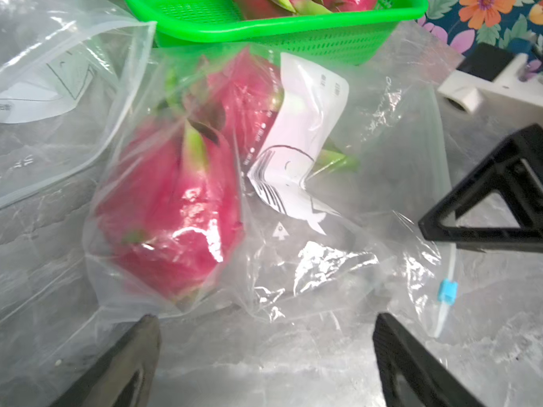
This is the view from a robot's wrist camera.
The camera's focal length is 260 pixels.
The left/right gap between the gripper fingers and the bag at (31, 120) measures 8.9in left.
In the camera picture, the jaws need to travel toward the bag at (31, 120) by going up.
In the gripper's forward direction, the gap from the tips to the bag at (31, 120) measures 7.2in.
